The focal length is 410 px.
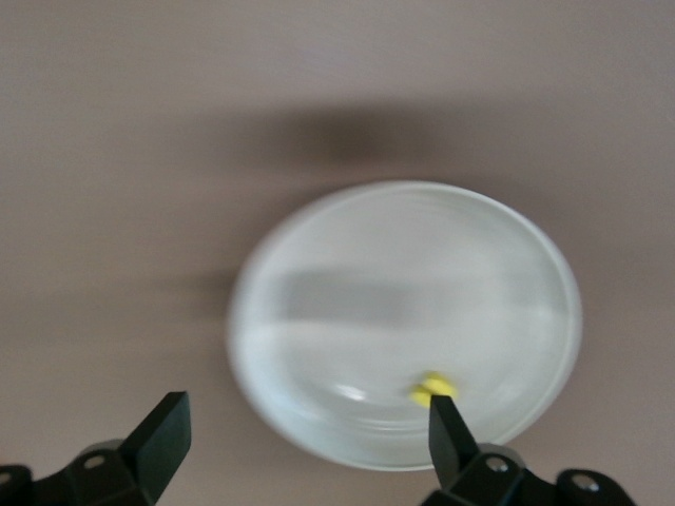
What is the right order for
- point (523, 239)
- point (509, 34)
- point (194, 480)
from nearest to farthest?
point (509, 34) → point (523, 239) → point (194, 480)

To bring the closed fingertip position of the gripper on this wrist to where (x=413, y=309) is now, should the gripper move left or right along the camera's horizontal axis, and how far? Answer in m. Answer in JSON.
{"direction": "right", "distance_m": 0.056}

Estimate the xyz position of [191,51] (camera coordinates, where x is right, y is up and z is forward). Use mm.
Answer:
(-74, 102, 203)

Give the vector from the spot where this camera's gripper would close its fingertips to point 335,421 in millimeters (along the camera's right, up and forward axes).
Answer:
(8, -54, 114)

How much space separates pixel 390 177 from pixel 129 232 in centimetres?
15.7

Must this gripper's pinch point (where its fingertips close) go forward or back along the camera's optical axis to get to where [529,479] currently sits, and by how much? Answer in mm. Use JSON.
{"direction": "back", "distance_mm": 61}

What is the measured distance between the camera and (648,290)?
0.801 feet

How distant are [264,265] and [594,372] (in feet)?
0.742

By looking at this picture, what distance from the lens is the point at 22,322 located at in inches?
10.54

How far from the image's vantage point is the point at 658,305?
0.812 feet

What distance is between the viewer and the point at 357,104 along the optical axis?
0.210m

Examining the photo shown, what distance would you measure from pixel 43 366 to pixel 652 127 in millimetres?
402

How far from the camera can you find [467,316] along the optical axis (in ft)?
0.820

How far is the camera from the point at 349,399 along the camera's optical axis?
10.82 inches

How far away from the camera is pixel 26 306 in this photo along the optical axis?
263mm

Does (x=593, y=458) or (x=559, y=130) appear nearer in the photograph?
(x=559, y=130)

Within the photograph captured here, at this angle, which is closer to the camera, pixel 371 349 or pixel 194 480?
pixel 371 349

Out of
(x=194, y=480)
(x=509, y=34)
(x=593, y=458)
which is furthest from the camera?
(x=194, y=480)

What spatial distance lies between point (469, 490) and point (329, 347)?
0.171 meters

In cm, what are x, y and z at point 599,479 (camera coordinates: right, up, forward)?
(6.1, -5.3, 9.5)

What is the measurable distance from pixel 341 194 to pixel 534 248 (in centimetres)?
10.7

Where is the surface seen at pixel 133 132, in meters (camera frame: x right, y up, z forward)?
(-0.112, 0.066, 0.219)

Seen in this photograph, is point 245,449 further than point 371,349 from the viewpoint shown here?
Yes

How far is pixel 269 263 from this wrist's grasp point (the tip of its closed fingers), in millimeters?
91

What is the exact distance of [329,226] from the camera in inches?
8.93

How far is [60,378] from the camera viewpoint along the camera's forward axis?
0.935ft

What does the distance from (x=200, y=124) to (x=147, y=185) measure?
1.88 inches
